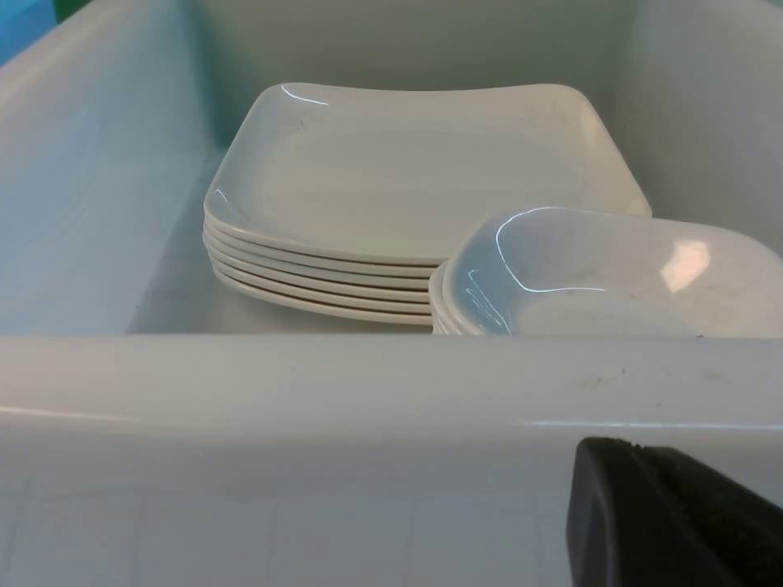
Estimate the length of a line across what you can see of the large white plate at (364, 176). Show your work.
Physical span: about 23.9 cm
Edges: (218, 173), (631, 175)
Span in pixels = sqrt((631 - 218)^2 + (175 - 173)^2) = 413 px
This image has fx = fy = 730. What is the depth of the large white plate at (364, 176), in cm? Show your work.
Distance = focal length * physical span / span in pixels = 730 * 23.9 / 413 = 42.2 cm
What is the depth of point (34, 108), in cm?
31.9
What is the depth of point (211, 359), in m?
0.142
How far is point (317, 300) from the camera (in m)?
0.371
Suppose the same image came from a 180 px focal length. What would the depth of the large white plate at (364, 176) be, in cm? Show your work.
Distance = focal length * physical span / span in pixels = 180 * 23.9 / 413 = 10.4 cm
